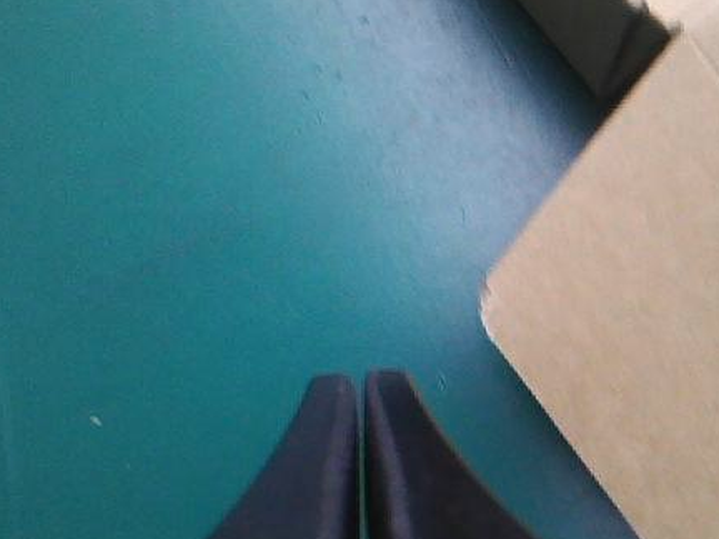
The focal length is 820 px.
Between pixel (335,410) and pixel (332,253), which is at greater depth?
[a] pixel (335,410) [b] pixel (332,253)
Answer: [b]
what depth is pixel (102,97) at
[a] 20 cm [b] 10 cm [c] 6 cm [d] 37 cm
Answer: [d]
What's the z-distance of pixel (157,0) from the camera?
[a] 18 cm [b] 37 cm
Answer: [b]
